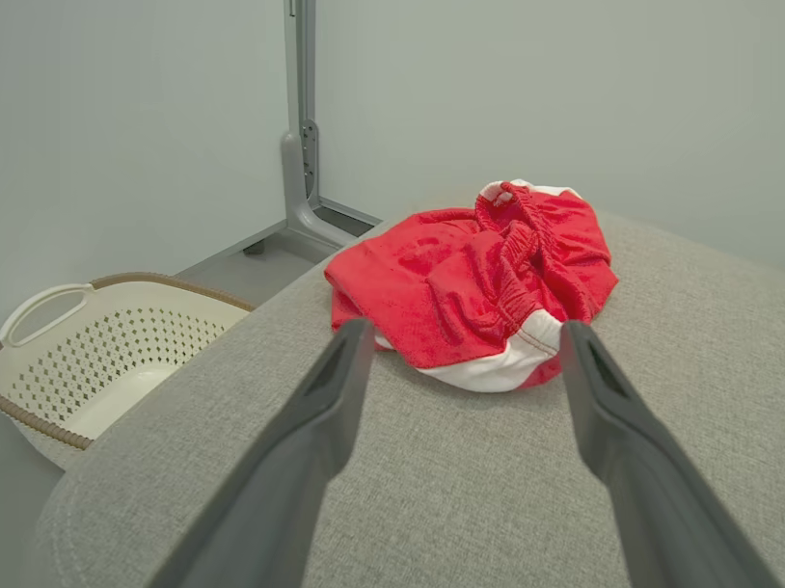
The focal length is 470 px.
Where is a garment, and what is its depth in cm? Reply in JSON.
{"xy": [487, 262], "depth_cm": 28.2}
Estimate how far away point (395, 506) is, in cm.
20.5
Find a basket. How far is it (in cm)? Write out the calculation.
Pixel: (67, 376)
Endpoints: (9, 416), (171, 277)
Span in the image = sqrt((171 - 9)^2 + (416 - 277)^2) = 213 px
Real span: about 23.6 cm
Distance = focal length * real span / span in the image = 470 * 23.6 / 213 = 52.1 cm
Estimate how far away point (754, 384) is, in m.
0.287
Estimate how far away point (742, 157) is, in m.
0.670
